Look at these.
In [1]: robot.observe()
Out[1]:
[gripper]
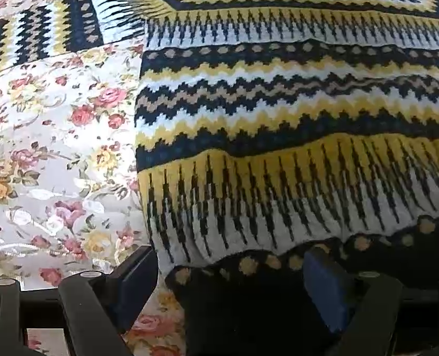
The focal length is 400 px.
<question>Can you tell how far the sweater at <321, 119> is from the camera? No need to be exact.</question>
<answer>~29 centimetres.</answer>
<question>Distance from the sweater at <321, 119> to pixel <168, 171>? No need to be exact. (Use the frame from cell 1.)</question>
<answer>~12 centimetres.</answer>
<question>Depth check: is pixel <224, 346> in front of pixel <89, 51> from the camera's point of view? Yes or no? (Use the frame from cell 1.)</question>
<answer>Yes.</answer>
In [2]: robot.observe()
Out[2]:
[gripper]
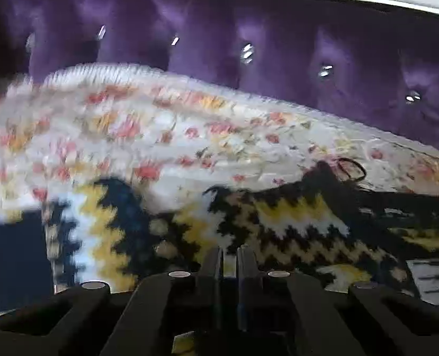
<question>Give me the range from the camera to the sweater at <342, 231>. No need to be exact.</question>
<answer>~28 centimetres.</answer>
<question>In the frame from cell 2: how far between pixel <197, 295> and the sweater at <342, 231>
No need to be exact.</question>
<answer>~20 centimetres.</answer>
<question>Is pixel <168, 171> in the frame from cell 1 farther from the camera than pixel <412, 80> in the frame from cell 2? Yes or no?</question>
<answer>No.</answer>
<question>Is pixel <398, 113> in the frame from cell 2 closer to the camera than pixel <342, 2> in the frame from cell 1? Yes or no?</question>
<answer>Yes.</answer>
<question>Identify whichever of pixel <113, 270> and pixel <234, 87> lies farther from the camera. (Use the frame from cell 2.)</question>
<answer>Pixel <234, 87>.</answer>
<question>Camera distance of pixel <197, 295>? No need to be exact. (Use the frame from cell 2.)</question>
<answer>~10 centimetres.</answer>
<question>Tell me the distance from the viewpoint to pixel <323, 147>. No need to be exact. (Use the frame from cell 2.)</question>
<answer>~36 centimetres.</answer>
